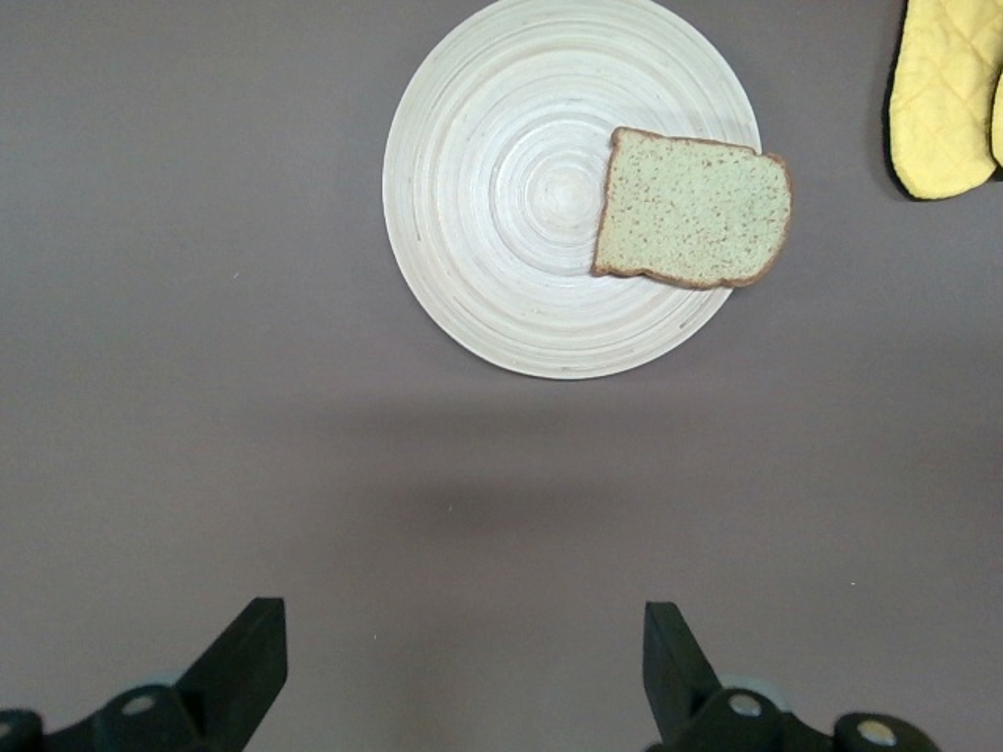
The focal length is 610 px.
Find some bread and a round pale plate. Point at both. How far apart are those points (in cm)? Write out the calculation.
Bread: at (698, 210), depth ≈ 47.1 cm
Round pale plate: at (506, 118), depth ≈ 49.2 cm
Offset across the image ≈ 16.9 cm
Depth offset = 49.2 - 47.1 = 2.1 cm
Distance = sqrt(offset across the image^2 + depth offset^2) = sqrt(16.9^2 + 2.1^2) = 17.0 cm
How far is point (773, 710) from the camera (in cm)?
10.3
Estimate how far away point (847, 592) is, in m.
0.571
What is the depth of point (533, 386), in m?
0.543
